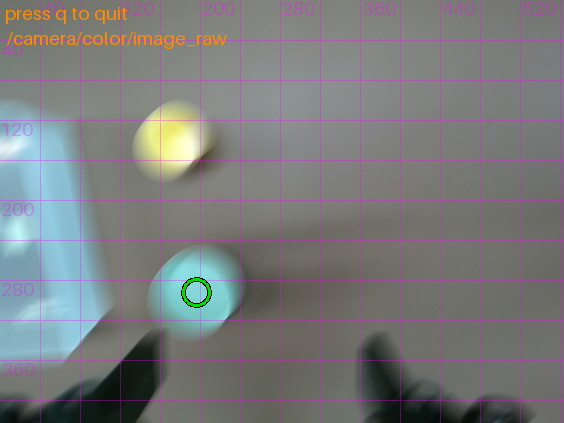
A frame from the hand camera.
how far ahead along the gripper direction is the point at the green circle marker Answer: Close to 36.6 centimeters.
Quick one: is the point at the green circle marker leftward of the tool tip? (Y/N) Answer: Y
